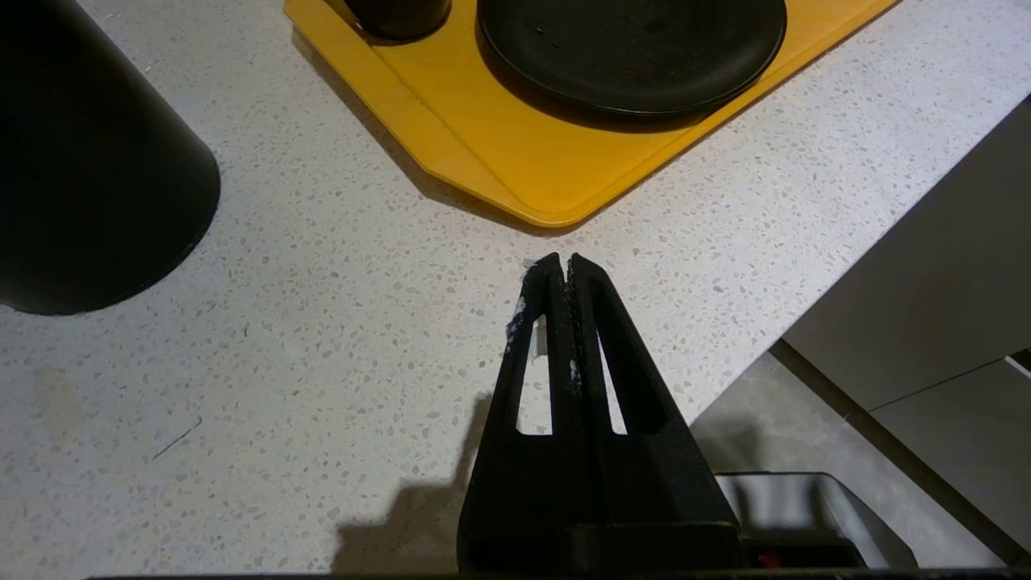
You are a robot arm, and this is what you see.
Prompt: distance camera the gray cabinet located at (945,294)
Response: 27.8 in

